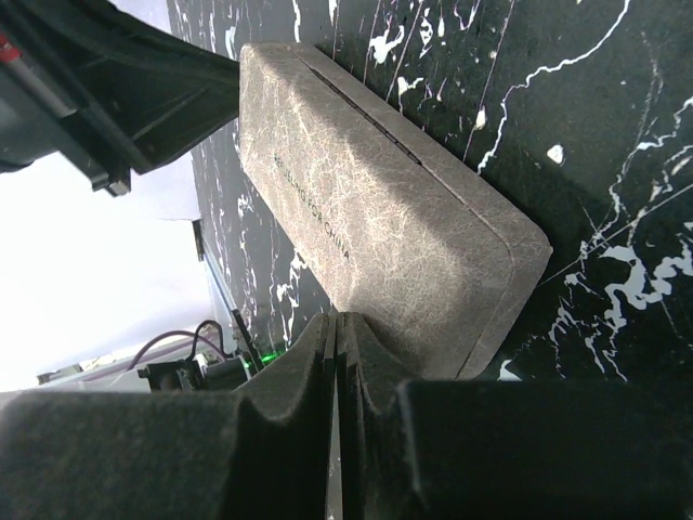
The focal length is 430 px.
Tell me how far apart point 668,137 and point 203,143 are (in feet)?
1.67

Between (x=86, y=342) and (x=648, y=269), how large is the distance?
931mm

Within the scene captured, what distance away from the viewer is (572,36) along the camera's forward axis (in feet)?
0.31

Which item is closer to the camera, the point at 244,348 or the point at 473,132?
the point at 473,132

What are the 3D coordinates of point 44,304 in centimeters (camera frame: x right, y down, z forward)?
(-51.4, 6.9, 71.6)

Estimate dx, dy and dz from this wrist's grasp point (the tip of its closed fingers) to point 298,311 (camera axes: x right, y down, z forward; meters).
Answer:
(-0.031, 0.021, 0.189)

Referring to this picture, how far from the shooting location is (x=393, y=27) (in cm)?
14.7

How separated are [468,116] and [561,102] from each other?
3.1 centimetres

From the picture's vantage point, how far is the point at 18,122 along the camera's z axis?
19.3cm

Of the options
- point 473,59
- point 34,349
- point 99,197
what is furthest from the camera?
point 34,349

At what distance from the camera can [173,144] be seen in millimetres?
242

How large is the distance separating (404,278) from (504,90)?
0.06 m

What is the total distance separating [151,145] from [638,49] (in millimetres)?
228

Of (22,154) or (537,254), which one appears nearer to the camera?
(537,254)

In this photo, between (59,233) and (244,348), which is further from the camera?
(59,233)

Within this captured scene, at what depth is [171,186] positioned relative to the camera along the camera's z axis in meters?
0.68

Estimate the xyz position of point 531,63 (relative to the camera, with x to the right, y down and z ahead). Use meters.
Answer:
(0.045, -0.050, 0.104)

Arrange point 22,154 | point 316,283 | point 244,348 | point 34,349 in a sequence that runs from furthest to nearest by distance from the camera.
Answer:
point 34,349 → point 244,348 → point 316,283 → point 22,154

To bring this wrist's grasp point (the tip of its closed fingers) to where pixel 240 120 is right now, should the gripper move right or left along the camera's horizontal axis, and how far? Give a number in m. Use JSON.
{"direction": "left", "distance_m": 0.044}

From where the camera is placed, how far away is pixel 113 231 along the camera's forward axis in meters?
0.69

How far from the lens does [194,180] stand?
688 millimetres

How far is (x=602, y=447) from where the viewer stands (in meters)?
0.03

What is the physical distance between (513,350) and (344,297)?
0.191 feet

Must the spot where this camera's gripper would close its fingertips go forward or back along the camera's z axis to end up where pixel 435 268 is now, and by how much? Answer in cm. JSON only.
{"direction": "back", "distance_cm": 4.5}

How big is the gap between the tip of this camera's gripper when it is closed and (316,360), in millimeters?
51

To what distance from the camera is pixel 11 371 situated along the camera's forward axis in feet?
2.50

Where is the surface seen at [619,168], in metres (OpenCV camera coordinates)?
(0.060, -0.021, 0.092)
